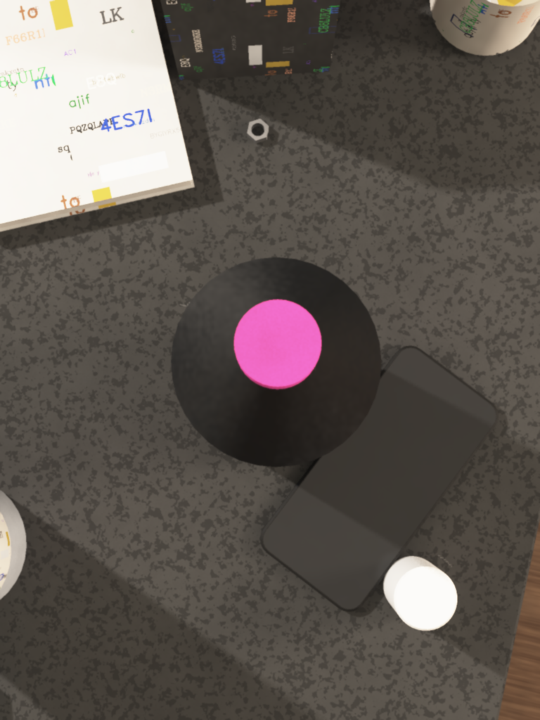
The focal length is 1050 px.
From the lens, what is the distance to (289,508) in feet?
2.152

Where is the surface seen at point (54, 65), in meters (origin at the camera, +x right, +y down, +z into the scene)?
(-0.137, -0.188, 0.667)

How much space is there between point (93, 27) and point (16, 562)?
0.340m

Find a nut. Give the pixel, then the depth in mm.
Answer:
[254,124], 680 mm

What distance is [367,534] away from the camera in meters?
0.655

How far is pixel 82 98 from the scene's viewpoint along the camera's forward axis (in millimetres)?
666

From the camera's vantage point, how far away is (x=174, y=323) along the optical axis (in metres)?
0.674

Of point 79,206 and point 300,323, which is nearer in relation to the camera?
point 300,323

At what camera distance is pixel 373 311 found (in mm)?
674

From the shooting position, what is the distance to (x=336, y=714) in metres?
0.654

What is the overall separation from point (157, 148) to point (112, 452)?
0.195m

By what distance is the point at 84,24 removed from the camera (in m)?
0.669

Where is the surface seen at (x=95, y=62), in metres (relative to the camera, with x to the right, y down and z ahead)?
(-0.111, -0.189, 0.667)

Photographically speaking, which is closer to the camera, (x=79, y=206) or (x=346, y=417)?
(x=346, y=417)

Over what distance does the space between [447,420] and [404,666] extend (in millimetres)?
156

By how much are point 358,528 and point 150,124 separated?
0.938 ft

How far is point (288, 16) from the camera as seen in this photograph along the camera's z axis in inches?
23.39

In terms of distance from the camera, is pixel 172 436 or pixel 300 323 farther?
pixel 172 436
